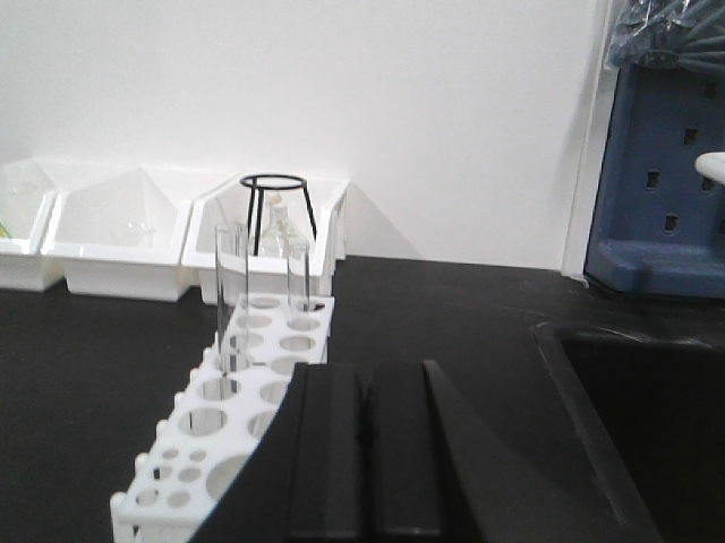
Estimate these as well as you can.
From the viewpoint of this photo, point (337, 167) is 80.2cm away.
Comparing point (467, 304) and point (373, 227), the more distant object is point (373, 227).
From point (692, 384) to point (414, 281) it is 33.5cm.
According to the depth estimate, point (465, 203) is 80.0cm from the camera.
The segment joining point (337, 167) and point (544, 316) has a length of 34.7cm.
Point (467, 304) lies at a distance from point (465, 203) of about 18.2cm.
